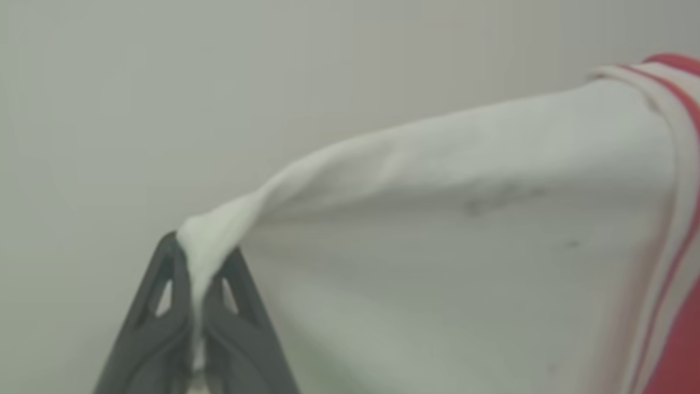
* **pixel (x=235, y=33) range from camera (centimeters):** 37.1
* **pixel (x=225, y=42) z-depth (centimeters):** 36.7
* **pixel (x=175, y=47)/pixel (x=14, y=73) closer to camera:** pixel (x=14, y=73)
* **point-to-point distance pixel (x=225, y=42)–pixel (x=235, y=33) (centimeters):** 1.0
